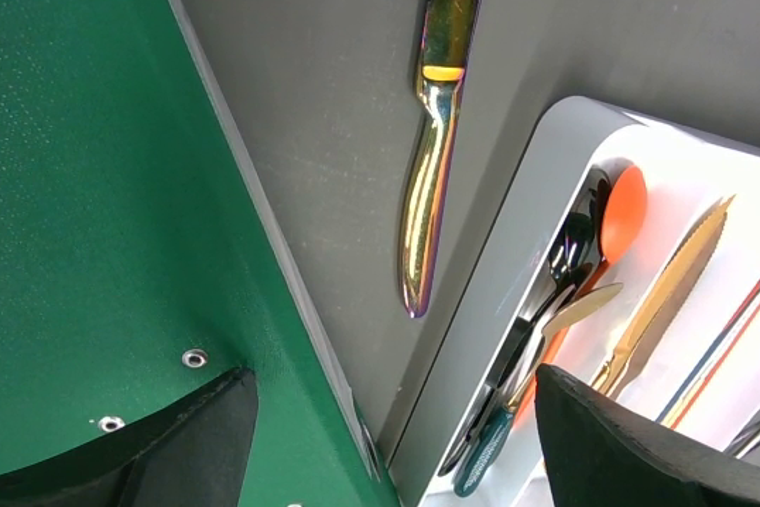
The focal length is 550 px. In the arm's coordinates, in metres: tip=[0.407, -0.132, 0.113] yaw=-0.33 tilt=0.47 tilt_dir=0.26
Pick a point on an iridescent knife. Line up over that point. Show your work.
Iridescent knife: pixel (449, 6)
Going straight down, the gripper lands at: (304, 229)
Offset right in the image ≈ 0.055 m
Offset up in the image ≈ 0.078 m
Image right, in the arm's axes = (cos(yaw), sin(yaw)) = (cos(-0.33), sin(-0.33)) = (0.946, -0.324)
Image up, in the arm's axes = (-sin(yaw), cos(yaw)) = (0.324, 0.946)
Move = offset right × image right + offset up × image up = 0.055 × (0.946, -0.324) + 0.078 × (0.324, 0.946) = (0.077, 0.056) m
Goal = tip + move = (0.407, -0.132) + (0.077, 0.056) = (0.484, -0.076) m
Distance to move = √(0.077² + 0.056²) = 0.095 m
Lined up before the move (within 0.02 m)? 0.095 ≥ 0.02, so no
